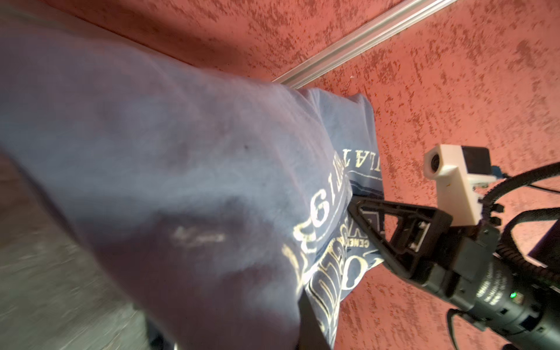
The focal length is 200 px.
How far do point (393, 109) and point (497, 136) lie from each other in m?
0.169

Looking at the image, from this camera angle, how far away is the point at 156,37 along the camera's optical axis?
247mm

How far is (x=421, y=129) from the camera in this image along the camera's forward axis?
38.6cm

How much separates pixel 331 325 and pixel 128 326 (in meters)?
0.156

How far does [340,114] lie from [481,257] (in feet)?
0.533

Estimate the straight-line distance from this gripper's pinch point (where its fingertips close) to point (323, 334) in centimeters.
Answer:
3.7

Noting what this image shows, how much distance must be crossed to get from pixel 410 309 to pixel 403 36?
1.753 ft

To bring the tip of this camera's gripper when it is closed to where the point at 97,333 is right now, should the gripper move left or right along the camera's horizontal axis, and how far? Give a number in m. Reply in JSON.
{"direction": "left", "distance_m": 0.127}

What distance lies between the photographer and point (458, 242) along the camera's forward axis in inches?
6.34

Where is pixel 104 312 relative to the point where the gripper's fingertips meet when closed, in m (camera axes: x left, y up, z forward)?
(0.127, -0.045, 0.048)

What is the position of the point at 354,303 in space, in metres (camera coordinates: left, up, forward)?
(-0.188, -0.303, 0.485)

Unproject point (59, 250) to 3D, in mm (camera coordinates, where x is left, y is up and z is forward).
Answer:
(148, -49, 132)

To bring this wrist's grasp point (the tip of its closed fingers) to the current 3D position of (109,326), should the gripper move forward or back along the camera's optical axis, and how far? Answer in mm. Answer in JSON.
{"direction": "forward", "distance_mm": 48}

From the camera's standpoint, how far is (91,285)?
0.461 ft

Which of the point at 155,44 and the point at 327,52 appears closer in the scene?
the point at 155,44

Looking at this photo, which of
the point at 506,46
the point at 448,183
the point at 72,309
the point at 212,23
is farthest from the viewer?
the point at 506,46

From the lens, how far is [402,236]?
0.653 feet

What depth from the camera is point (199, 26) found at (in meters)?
0.252

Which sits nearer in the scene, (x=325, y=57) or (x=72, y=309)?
(x=72, y=309)

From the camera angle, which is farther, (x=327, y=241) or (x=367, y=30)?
(x=367, y=30)

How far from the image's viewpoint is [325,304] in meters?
0.112

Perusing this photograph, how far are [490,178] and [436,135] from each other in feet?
0.683

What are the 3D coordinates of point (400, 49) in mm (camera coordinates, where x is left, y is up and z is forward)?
(-243, 229, 387)

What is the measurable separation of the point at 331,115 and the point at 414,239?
14.0 centimetres

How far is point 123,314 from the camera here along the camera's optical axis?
0.152 m

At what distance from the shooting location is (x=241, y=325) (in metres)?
0.064

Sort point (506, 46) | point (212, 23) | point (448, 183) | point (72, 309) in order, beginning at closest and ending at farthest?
point (72, 309) → point (448, 183) → point (212, 23) → point (506, 46)
